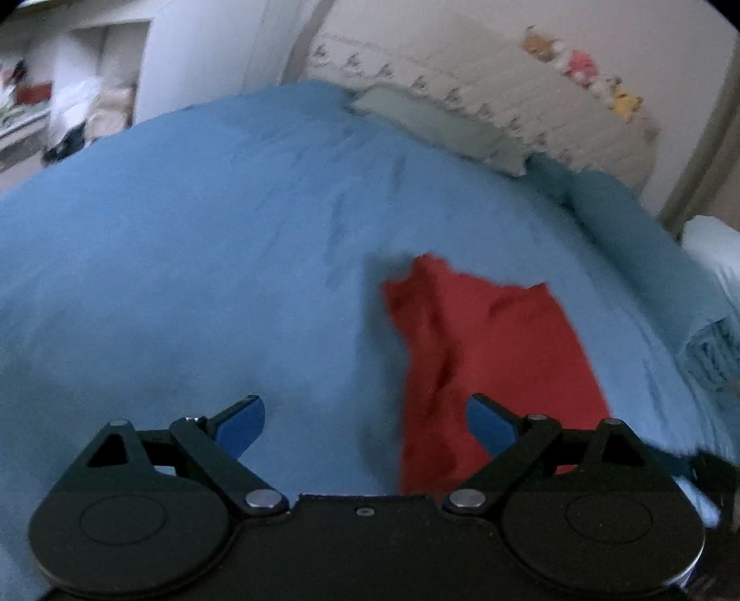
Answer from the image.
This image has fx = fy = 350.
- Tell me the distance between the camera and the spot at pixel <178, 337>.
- 0.211 meters
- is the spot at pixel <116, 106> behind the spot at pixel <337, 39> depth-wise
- no
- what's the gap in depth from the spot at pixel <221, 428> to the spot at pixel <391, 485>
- 0.093 meters
